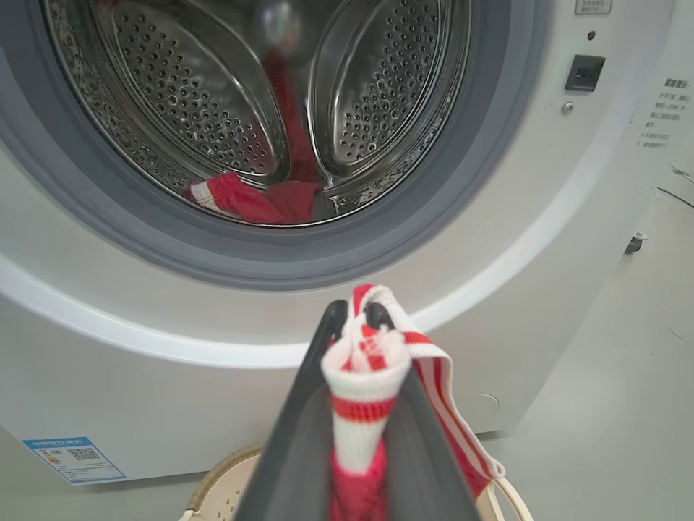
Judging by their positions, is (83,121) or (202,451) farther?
(202,451)

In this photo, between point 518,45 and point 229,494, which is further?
point 229,494

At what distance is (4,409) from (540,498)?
22.83 inches

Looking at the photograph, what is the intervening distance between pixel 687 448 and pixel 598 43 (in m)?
0.59

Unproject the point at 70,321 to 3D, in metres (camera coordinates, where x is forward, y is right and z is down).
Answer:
(0.254, -0.200, 0.044)

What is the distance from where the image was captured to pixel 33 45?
0.20 meters

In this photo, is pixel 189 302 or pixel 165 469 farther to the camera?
pixel 165 469

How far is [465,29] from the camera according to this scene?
0.23 meters

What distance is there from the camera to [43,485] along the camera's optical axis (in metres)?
0.41

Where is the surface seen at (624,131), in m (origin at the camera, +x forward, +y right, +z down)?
(0.221, 0.182, -0.085)

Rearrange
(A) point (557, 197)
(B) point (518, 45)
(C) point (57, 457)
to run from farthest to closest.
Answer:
(C) point (57, 457) > (A) point (557, 197) > (B) point (518, 45)

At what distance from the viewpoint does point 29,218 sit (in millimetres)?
225

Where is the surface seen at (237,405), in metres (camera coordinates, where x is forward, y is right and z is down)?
(0.329, -0.104, 0.138)

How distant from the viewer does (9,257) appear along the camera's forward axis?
9.26 inches

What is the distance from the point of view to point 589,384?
0.55m

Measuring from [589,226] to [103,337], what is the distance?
0.38m

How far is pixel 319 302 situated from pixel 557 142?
0.21 m

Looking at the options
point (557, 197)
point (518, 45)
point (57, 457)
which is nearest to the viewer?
point (518, 45)

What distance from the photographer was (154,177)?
292 millimetres

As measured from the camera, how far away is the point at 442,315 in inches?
11.93

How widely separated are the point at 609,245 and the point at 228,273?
1.005ft

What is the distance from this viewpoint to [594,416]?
50.1cm

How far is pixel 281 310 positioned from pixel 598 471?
1.588ft
